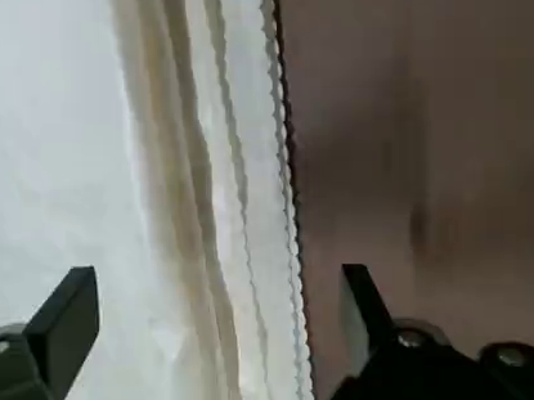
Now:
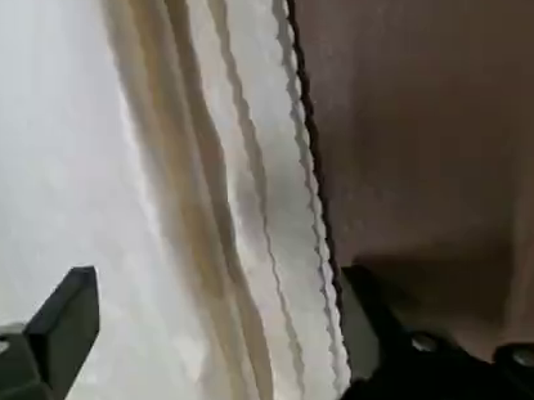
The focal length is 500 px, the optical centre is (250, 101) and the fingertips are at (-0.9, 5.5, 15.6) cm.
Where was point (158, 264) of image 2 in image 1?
[144, 262]
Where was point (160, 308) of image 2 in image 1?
[141, 301]
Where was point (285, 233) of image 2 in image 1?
[261, 236]
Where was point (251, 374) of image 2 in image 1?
[221, 360]
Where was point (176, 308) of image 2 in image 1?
[158, 301]
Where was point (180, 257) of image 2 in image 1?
[166, 255]
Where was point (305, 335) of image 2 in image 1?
[271, 321]
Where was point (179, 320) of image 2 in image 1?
[160, 314]
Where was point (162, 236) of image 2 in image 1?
[152, 238]
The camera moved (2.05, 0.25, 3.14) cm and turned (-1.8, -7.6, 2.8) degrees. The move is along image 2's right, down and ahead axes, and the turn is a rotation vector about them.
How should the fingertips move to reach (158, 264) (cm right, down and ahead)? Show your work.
Match in image 1: (144, 262)
Lens distortion: small
Corrected for the turn = (144, 262) rotated by (1.8, 7.6, -2.8) degrees = (220, 245)
Disparity in x = 220 − 158 = 62 px
Pixels from centre = 220 − 250 = -30 px
Depth = (focal length × move right − pixels from centre × move ahead) ÷ disparity = (500 × 2.05 − (-30) × 3.14) ÷ 62 = (1025 − (-94.2)) ÷ 62 = 1119.2 ÷ 62 = 18.1 cm
Right of the camera = (x − centre x) × depth ÷ focal length = (158 − 250) × 18.1 ÷ 500 = -3.3 cm
Down from the camera = (y − centre y) × depth ÷ focal length = (264 − 101) × 18.1 ÷ 500 = 5.9 cm
From the fingertips = (right, down, depth) − fingertips = (-3.3, 5.9, 18.1) − (-0.9, 5.5, 15.6) = (-2.4, 0.4, 2.5) cm
Between the fingers? no
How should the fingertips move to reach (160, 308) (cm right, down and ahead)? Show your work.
Match in image 1: (141, 301)
Lens distortion: small
Corrected for the turn = (141, 301) rotated by (1.8, 7.6, -2.8) degrees = (219, 283)
Disparity in x = 219 − 160 = 59 px
Pixels from centre = 219 − 250 = -31 px
Depth = (focal length × move right − pixels from centre × move ahead) ÷ disparity = (500 × 2.05 − (-31) × 3.14) ÷ 59 = (1025 − (-97.34)) ÷ 59 = 1122.34 ÷ 59 = 19.0 cm
Right of the camera = (x − centre x) × depth ÷ focal length = (160 − 250) × 19.0 ÷ 500 = -3.4 cm
Down from the camera = (y − centre y) × depth ÷ focal length = (308 − 101) × 19.0 ÷ 500 = 7.9 cm
From the fingertips = (right, down, depth) − fingertips = (-3.4, 7.9, 19.0) − (-0.9, 5.5, 15.6) = (-2.5, 2.4, 3.4) cm
Between the fingers? no
